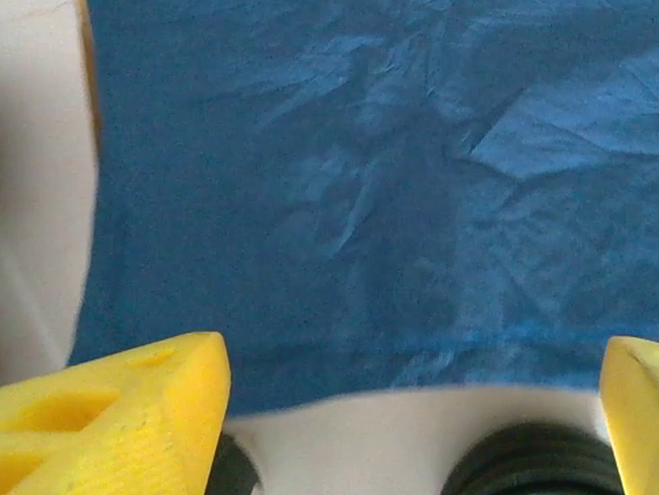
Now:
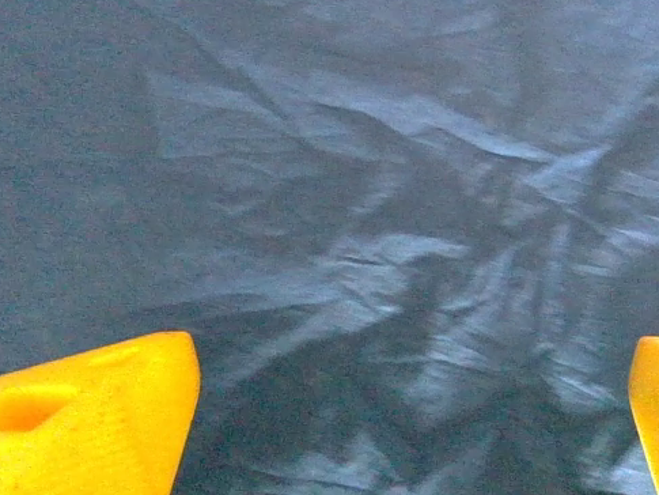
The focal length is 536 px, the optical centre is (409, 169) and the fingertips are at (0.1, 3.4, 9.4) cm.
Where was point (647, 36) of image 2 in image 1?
out of view
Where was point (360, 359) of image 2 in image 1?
[328, 109]
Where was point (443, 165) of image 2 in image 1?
out of view
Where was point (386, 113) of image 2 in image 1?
out of view
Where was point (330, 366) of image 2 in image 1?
[313, 114]
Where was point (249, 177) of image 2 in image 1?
[255, 16]
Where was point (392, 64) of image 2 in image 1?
out of view
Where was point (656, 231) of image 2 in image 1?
[497, 17]
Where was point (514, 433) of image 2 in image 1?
[417, 138]
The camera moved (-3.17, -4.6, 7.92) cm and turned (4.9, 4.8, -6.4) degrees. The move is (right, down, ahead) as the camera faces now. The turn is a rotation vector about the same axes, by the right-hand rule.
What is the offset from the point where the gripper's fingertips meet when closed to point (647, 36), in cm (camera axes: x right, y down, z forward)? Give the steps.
Same point in image 1: out of view, so can't triangulate
Depth by eye ≈ 11.5 cm
Right of the camera = (x - centre x) * depth / focal length = (647 - 409) * 11.5 / 536 = 5.1 cm
Down from the camera = (y - centre y) * depth / focal length = (36 - 169) * 11.5 / 536 = -2.9 cm
Offset = (right, down, depth) - fingertips = (5.1, -2.9, 11.5) - (0.1, 3.4, 9.4) = (5.0, -6.3, 2.1) cm
Between the fingers? no
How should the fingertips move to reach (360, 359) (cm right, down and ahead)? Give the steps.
Same point in image 1: (328, 109)
Lens distortion: small
With the camera's turn undone = (328, 109) rotated by (-4.9, -4.8, 6.4) degrees = (287, 143)
Parallax in y = 143 - 359 = -216 px
Pixels from centre = 143 - 169 = -26 px
Depth = (focal length * move down - pixels from centre * move ahead) / parallax = (536 * (-4.6) - (-26) * 7.92) / (-216) = (-2465.6 - (-205.92)) / (-216) = -2259.68 / (-216) = 10.5 cm
Right of the camera = (x - centre x) * depth / focal length = (360 - 409) * 10.5 / 536 = -1.0 cm
Down from the camera = (y - centre y) * depth / focal length = (359 - 169) * 10.5 / 536 = 3.7 cm
Offset = (right, down, depth) - fingertips = (-1.0, 3.7, 10.5) - (0.1, 3.4, 9.4) = (-1.1, 0.3, 1.1) cm
Between the fingers? maybe
